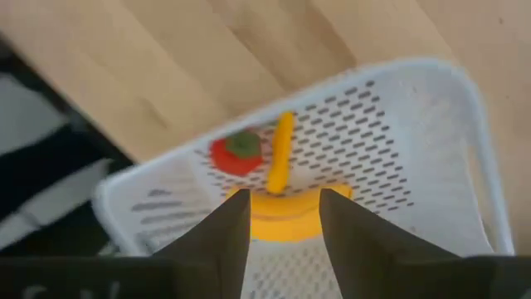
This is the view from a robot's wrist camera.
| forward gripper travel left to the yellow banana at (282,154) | 8.7 cm |
